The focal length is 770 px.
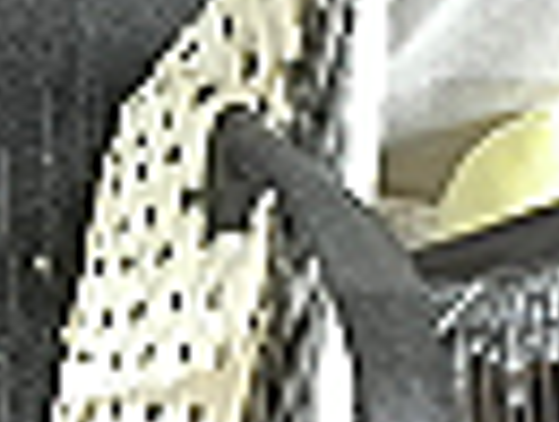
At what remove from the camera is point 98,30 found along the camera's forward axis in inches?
13.17

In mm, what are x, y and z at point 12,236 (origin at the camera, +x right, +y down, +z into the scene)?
(-104, 10, 294)

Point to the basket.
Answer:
(159, 400)

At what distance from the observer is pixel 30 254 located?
11.65 inches

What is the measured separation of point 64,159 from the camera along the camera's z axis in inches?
12.30

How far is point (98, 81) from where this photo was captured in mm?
329

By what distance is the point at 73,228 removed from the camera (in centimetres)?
30.7

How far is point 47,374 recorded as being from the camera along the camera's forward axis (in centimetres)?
28.8

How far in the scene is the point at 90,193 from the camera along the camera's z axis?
12.39 inches

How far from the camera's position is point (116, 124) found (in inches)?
12.89

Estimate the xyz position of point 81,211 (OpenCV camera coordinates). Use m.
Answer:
(-0.081, 0.000, 0.311)
